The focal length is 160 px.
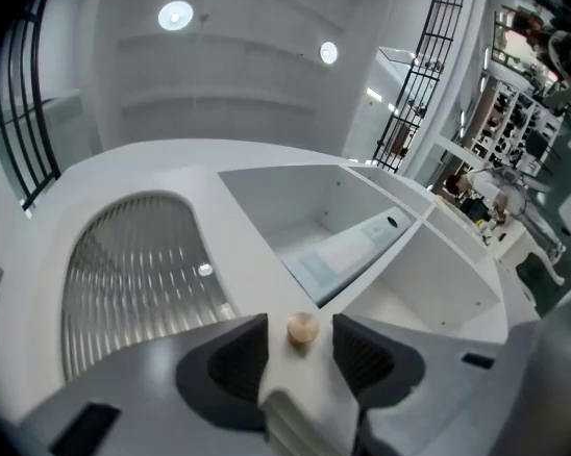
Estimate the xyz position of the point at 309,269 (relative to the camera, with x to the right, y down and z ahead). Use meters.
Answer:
(0.026, 0.044, 0.162)

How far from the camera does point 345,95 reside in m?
3.75

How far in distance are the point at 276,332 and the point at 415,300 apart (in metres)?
0.50

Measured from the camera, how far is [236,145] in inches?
54.48

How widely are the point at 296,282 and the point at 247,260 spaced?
5.2cm

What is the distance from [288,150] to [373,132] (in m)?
4.55

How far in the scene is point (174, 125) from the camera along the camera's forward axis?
2856mm

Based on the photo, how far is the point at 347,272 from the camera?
166 millimetres

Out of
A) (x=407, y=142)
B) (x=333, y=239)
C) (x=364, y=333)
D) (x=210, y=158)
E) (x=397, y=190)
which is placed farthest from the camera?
(x=407, y=142)

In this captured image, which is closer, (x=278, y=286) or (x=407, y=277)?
(x=278, y=286)

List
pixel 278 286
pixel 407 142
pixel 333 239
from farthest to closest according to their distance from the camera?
1. pixel 407 142
2. pixel 333 239
3. pixel 278 286

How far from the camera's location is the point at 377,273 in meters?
0.17

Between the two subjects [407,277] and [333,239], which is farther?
[407,277]

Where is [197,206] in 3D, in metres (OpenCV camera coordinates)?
(-0.118, -0.029, 0.201)

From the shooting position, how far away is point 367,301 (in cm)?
38.2

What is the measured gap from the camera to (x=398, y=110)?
3287 millimetres

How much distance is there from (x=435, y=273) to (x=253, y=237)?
1.540ft

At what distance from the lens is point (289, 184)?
16.99 inches

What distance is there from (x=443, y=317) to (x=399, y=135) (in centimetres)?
523.2

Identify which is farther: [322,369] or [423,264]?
[423,264]

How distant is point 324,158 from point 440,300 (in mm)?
1557

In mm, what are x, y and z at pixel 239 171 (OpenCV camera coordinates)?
(-100, -121, 325)

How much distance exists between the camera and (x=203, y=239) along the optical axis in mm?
162
